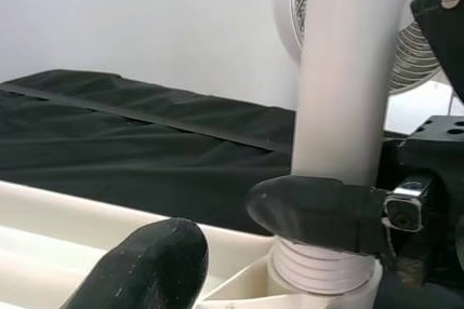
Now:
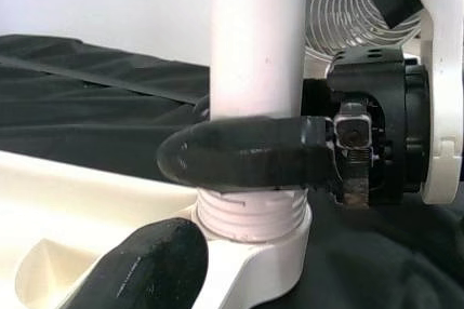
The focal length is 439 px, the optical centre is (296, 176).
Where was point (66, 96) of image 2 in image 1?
[112, 134]
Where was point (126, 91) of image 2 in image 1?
[167, 128]
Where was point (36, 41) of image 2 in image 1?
[78, 77]
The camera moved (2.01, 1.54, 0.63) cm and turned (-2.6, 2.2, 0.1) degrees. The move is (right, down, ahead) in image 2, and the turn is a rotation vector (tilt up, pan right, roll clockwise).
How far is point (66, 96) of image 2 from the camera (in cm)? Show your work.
Same point in image 1: (112, 134)
Lens distortion: small
Without the rotation = (112, 134) rotated by (2.6, -2.2, -0.1) degrees = (91, 113)
Parallax in x = 91 − 66 = 25 px
Pixels from centre = 91 − 296 = -205 px
Depth = (focal length × move right − pixels from centre × move ahead) ÷ parallax = (439 × 2.01 − (-205) × 0.63) ÷ 25 = (882.39 − (-129.15)) ÷ 25 = 1011.54 ÷ 25 = 40.5 cm
